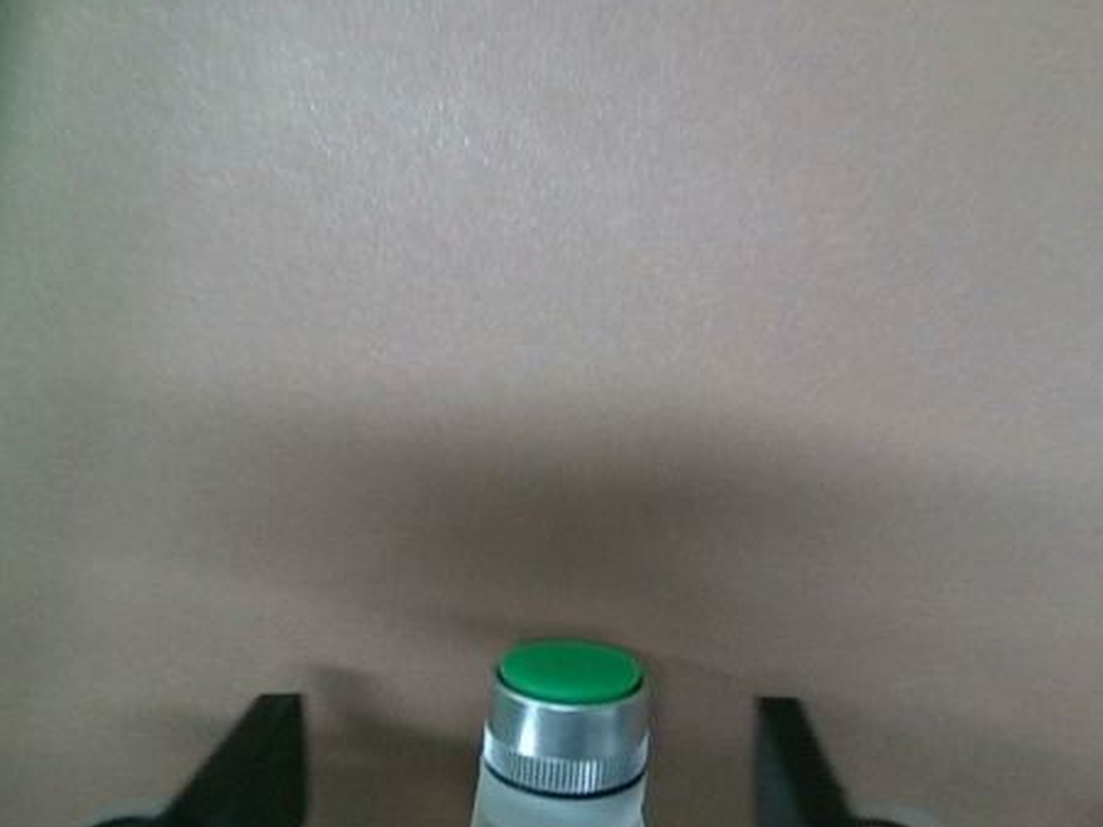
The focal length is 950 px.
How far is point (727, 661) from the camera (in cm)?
17.4
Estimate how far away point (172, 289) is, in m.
0.164
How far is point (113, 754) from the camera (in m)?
0.171
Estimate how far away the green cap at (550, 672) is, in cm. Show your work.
True span ~ 2.4 cm
Endpoints: (497, 672), (641, 672)
Span in pixels = 641 - 497 = 144 px
Distance from the camera = focal length * true span / span in pixels = 950 * 2.4 / 144 = 15.8 cm
